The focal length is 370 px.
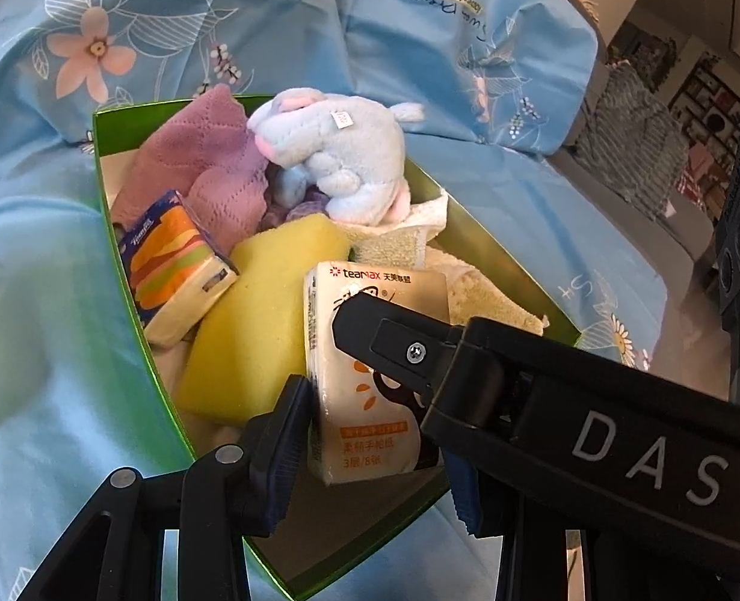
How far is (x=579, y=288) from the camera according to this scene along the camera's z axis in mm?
360

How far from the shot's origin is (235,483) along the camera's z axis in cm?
7.0

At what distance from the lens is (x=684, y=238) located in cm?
91.4

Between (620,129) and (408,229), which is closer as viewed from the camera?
(408,229)

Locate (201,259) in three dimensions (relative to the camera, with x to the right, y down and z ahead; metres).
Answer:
(-0.071, -0.017, 0.145)

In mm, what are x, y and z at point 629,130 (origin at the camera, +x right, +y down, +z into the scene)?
(854, -555, 906)

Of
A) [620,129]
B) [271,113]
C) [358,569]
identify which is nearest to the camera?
[358,569]

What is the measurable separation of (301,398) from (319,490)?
7.9cm

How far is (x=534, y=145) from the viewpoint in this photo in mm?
637

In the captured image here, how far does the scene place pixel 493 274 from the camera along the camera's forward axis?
228mm

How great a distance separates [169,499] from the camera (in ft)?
0.218

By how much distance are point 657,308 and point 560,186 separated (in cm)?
28.9

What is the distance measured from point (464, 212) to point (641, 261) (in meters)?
0.556

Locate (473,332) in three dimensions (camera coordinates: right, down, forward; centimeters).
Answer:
(1.8, 0.6, 6.4)

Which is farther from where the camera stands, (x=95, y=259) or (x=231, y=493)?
(x=95, y=259)

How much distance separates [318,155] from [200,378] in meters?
0.127

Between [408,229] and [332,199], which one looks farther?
[332,199]

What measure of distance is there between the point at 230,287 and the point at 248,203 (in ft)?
0.205

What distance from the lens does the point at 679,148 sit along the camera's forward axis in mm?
858

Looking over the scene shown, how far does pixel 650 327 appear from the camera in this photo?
397mm

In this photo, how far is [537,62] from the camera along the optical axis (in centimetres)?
49.3

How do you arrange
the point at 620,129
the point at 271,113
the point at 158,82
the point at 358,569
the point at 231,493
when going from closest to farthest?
the point at 231,493
the point at 358,569
the point at 271,113
the point at 158,82
the point at 620,129

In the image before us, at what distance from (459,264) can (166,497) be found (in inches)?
6.60
